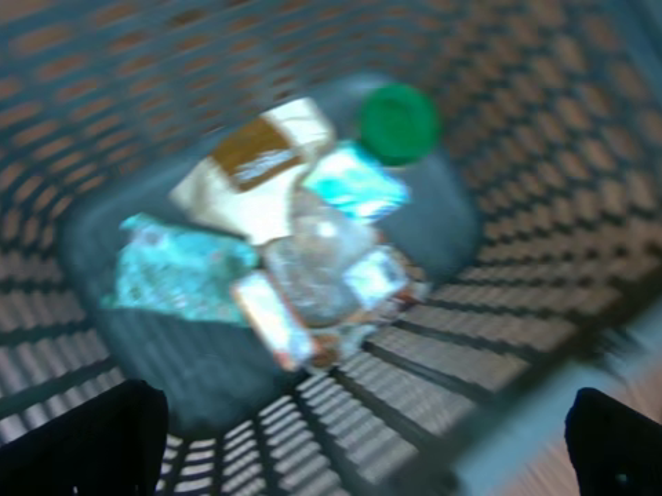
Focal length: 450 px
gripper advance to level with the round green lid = 317mm
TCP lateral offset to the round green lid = Right: 28mm
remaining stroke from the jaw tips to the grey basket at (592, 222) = 236mm
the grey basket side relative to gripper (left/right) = Right
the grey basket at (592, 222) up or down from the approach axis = Down
